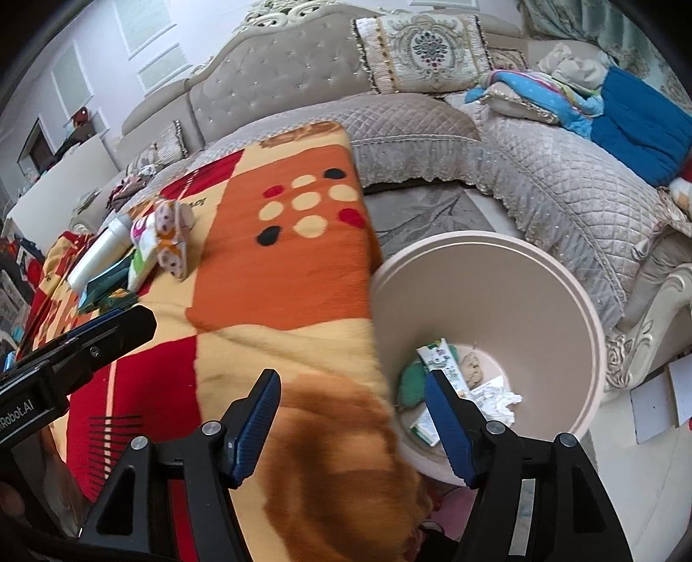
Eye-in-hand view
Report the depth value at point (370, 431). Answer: 128 mm or so.
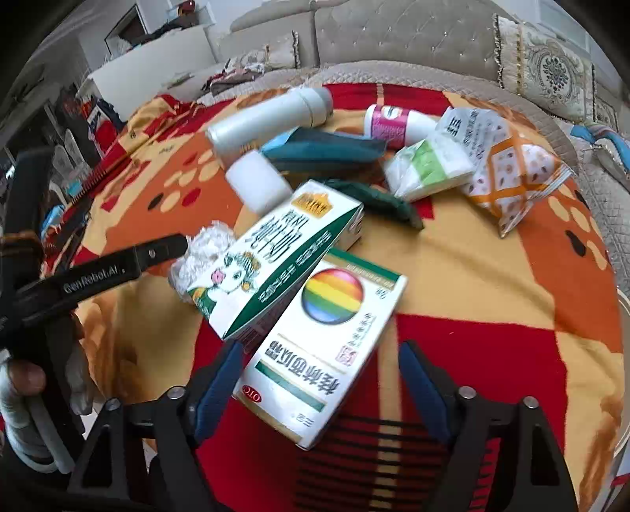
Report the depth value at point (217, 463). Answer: 114 mm or so.
